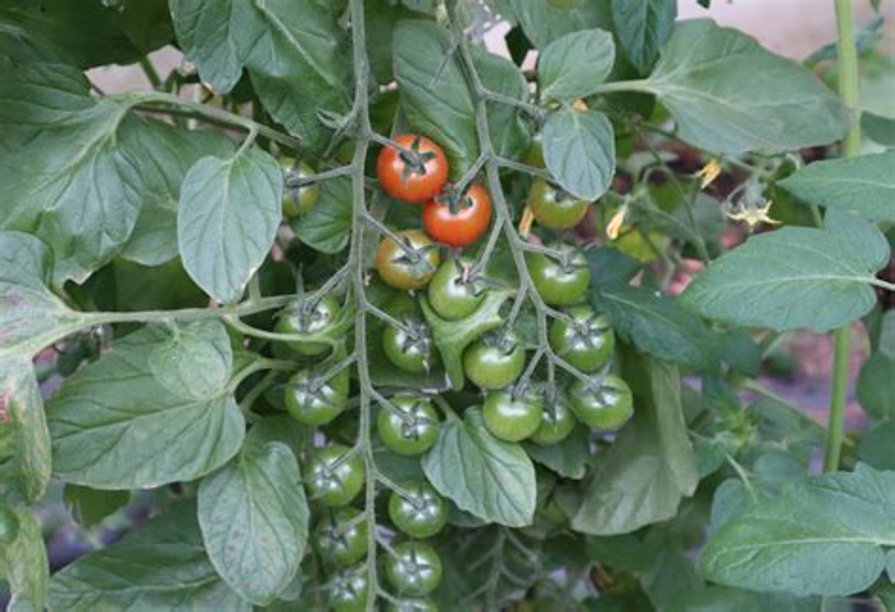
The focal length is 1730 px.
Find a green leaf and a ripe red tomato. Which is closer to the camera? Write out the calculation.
Green leaf: at (741, 93), depth ≈ 72.9 cm
Ripe red tomato: at (412, 169), depth ≈ 65.5 cm
Compare the depths: 65.5 < 72.9
Closer: ripe red tomato
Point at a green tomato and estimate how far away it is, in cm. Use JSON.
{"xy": [582, 339], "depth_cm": 68.0}
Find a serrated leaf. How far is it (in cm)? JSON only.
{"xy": [792, 278], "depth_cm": 63.3}
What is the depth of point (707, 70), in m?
0.74
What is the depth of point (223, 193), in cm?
62.6
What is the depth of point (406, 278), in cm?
66.8
